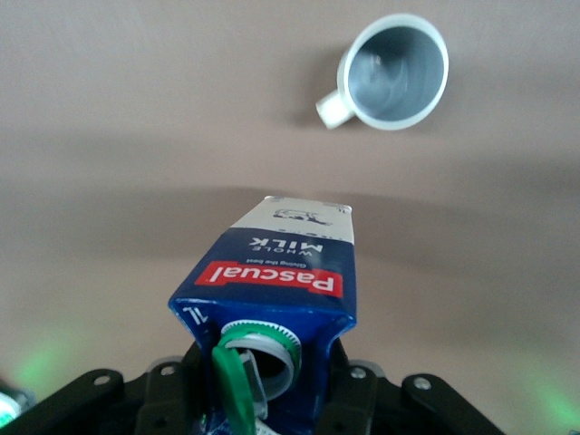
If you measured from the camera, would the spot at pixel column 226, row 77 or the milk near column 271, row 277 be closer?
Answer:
the milk near column 271, row 277
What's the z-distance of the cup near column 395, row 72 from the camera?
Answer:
36.1 cm
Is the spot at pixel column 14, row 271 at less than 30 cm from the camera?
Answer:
nope
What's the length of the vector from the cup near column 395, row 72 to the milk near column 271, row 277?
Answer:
31.1 cm
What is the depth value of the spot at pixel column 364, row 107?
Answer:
37.3 cm
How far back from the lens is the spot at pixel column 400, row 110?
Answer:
33.6 cm
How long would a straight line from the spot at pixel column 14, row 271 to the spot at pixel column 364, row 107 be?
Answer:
49.0 cm
